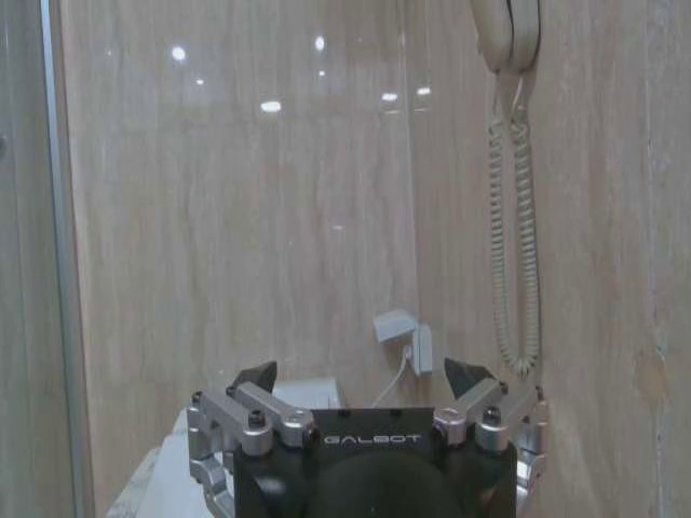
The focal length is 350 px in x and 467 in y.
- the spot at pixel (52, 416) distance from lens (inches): 40.1
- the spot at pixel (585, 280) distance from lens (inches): 13.7
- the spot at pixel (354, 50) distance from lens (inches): 41.9
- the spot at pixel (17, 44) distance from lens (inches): 40.6
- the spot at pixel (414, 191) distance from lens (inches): 41.0
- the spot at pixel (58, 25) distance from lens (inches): 40.7
